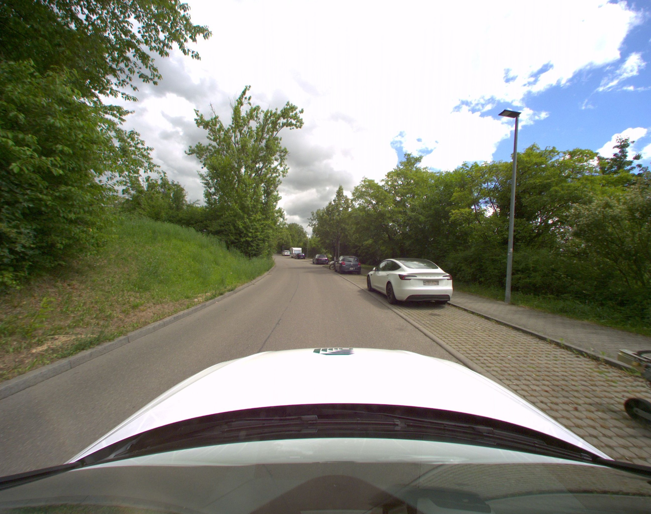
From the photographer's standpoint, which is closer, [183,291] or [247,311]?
[247,311]

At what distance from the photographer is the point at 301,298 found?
8.86 metres

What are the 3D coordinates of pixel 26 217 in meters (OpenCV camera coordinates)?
(-4.88, -0.61, 3.91)

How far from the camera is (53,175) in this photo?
421cm

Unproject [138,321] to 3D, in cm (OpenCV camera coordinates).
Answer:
(-403, 137, 512)

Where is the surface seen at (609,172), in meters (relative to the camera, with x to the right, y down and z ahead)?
(11.47, -3.38, 9.99)

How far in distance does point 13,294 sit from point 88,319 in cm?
113

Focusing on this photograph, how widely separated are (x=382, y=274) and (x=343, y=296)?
69.6 inches

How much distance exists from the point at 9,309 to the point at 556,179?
44.5ft

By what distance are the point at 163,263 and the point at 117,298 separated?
258 centimetres

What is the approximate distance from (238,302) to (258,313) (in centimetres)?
196

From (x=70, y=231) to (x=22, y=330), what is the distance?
6.88 ft

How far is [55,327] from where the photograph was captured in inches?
153

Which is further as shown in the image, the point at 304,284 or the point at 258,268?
the point at 258,268

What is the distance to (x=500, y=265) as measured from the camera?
30.8 feet

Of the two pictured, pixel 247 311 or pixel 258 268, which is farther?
pixel 258 268

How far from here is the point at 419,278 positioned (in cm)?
703

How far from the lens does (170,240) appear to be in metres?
12.9

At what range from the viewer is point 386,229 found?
19.8m

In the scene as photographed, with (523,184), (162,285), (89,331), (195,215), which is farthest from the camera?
(195,215)

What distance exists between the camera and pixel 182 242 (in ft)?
45.1

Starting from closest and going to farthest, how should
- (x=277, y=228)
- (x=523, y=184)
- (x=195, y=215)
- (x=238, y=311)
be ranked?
(x=238, y=311) < (x=523, y=184) < (x=195, y=215) < (x=277, y=228)

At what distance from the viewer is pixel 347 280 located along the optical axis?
1483cm
